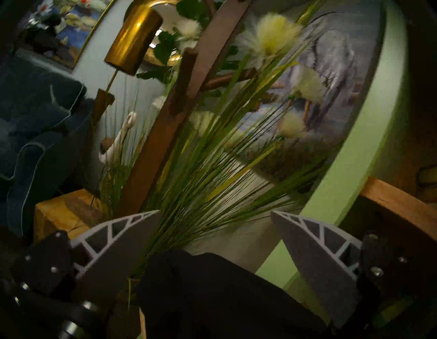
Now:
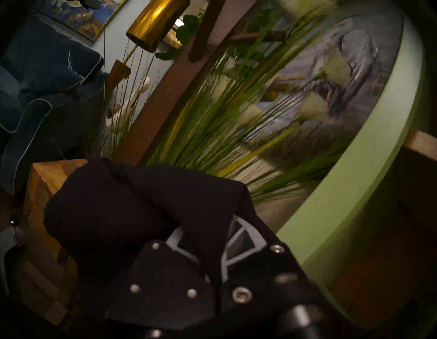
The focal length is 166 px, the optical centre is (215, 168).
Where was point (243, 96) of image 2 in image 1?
[225, 129]
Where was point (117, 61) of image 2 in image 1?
[100, 90]
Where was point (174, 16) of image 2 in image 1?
[149, 37]
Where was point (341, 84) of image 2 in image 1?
[315, 100]
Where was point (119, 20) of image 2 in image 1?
[95, 44]
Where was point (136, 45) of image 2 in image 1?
[117, 70]
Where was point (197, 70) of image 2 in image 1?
[180, 121]
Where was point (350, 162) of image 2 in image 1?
[313, 211]
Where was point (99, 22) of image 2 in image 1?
[75, 47]
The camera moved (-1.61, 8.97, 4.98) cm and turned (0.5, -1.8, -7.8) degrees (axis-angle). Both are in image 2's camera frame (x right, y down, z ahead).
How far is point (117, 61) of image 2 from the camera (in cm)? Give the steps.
Match in image 1: (100, 90)
Lens distortion: too large to triangulate
Estimated depth ≈ 89.6 cm
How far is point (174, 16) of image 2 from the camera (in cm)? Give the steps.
Match in image 1: (149, 37)
Lens distortion: too large to triangulate
Estimated depth ≈ 89.0 cm
